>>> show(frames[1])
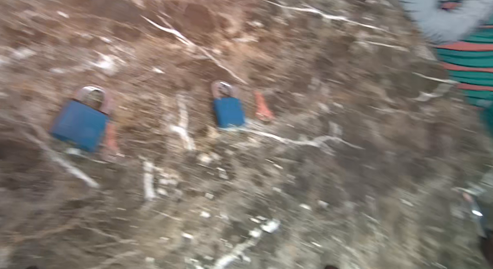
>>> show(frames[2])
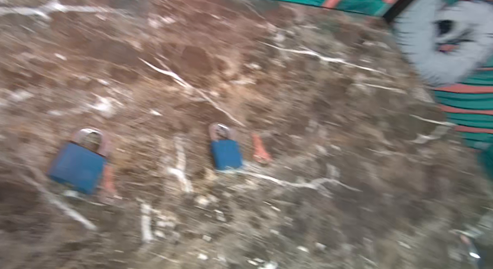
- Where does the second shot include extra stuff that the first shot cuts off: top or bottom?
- top
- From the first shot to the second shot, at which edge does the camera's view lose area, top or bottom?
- bottom
